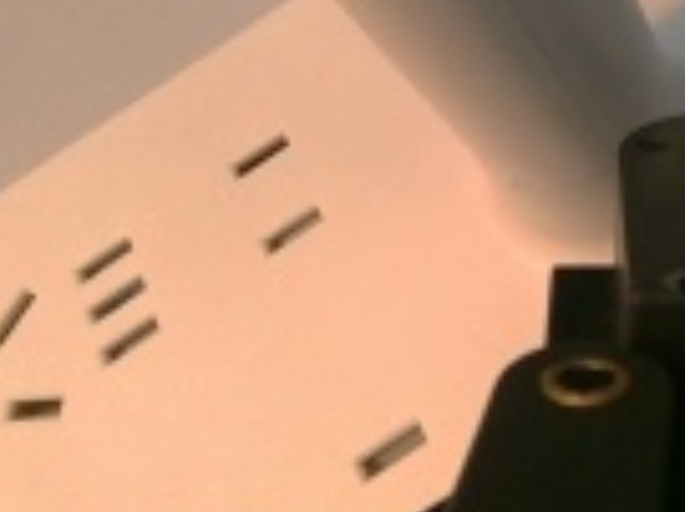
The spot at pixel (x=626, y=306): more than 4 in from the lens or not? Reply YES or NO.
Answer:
NO
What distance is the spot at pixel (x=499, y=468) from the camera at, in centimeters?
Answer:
Maybe 6.2 cm.
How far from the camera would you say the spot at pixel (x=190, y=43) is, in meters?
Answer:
Close to 0.208 m.
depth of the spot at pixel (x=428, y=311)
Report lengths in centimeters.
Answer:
Around 12.9 cm.
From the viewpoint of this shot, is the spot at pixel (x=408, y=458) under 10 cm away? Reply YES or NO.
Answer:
NO
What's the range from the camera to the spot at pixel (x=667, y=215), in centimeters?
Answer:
About 7.8 cm from the camera.
